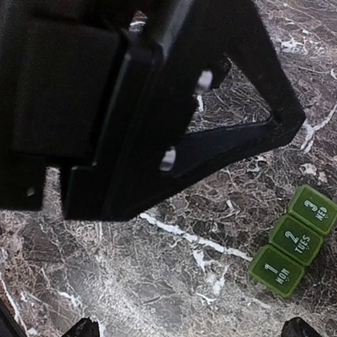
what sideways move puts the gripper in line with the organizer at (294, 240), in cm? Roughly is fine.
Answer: right by 8 cm
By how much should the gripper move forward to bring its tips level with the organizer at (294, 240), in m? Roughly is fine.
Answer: 0.11 m
